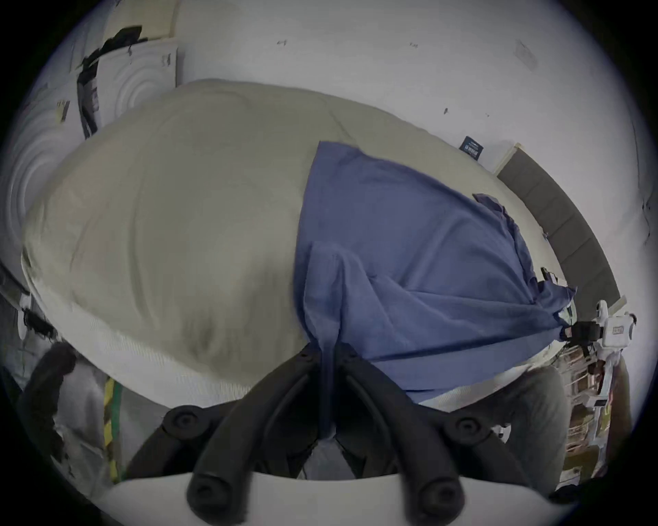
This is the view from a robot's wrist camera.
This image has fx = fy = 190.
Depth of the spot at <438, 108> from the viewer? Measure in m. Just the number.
0.769

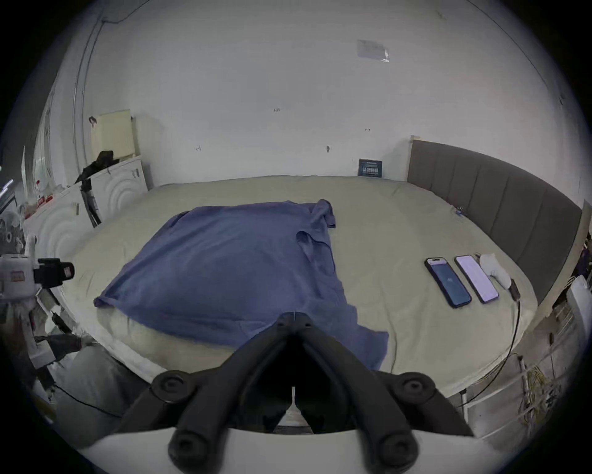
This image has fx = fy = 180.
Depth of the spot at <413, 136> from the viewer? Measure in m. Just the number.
0.900

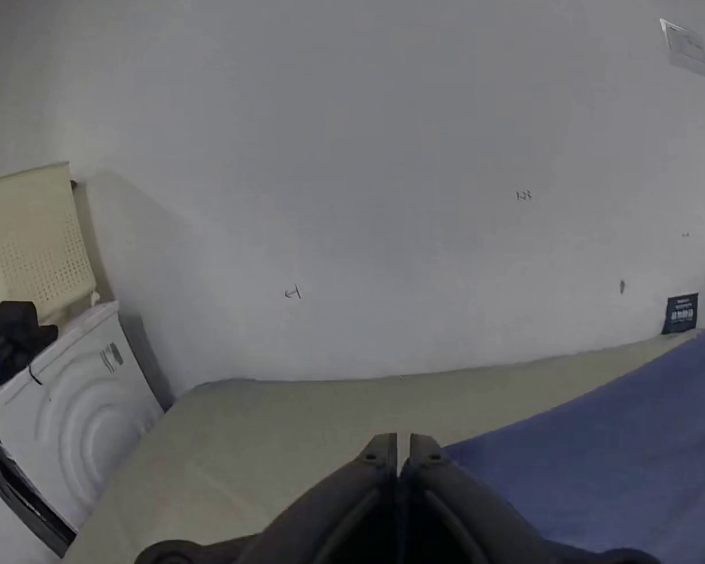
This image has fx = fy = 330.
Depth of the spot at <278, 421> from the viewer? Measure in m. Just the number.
0.770

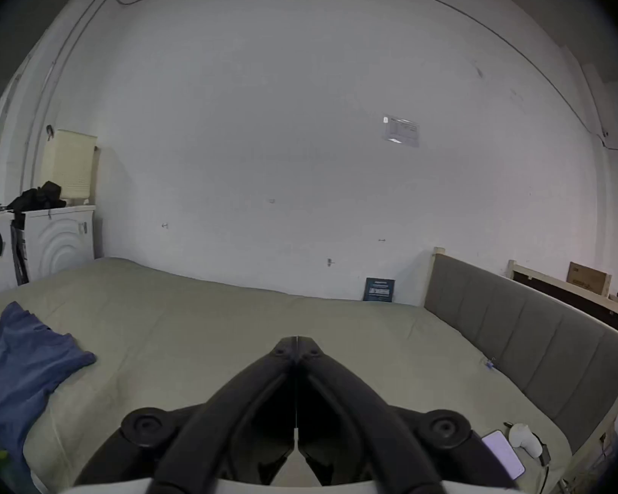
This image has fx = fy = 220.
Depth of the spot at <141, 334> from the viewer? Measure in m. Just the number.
0.497

